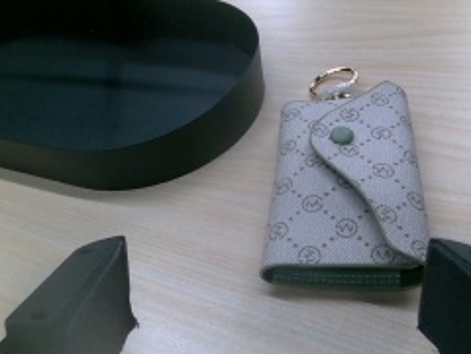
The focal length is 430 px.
Along the camera's viewing axis, the beige patterned key pouch is 6.6 in out.
For the beige patterned key pouch, the width is 2.3 in.
The real-world distance between the beige patterned key pouch at (348, 223) and the tray at (89, 93) is approximately 8.4 in.
